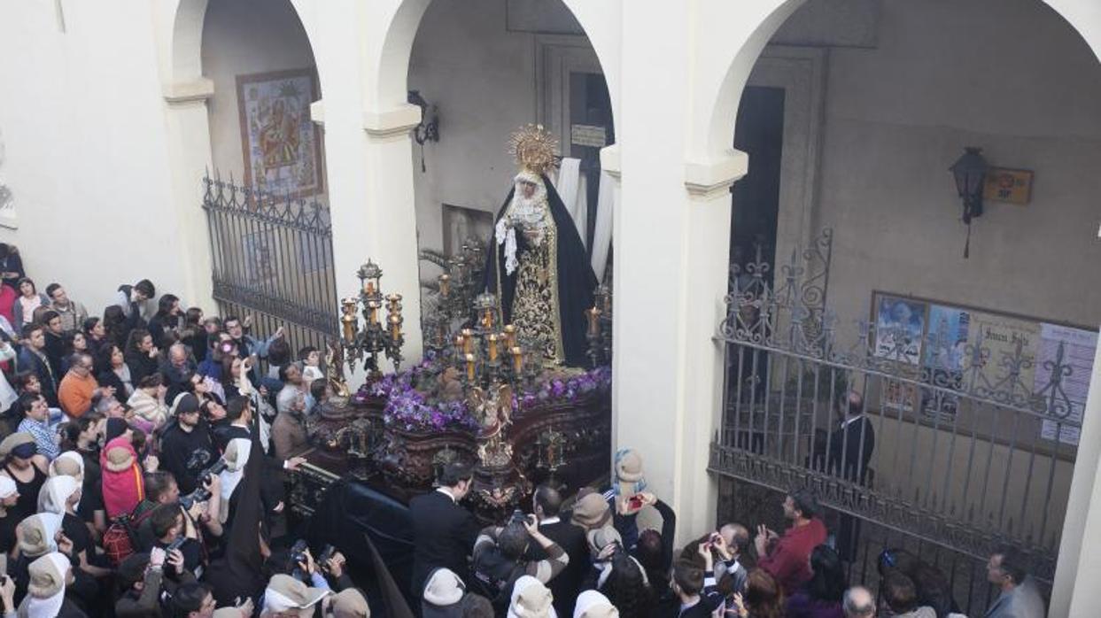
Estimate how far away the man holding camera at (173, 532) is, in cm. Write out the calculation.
Endpoints: (161, 505), (195, 576)
True span: about 40.9 cm
Span in pixels = sqrt((195 - 161)^2 + (576 - 505)^2) = 79 px
Focal length: about 1100 px
Depth = focal length * true span / span in pixels = 1100 * 40.9 / 79 = 569.5 cm
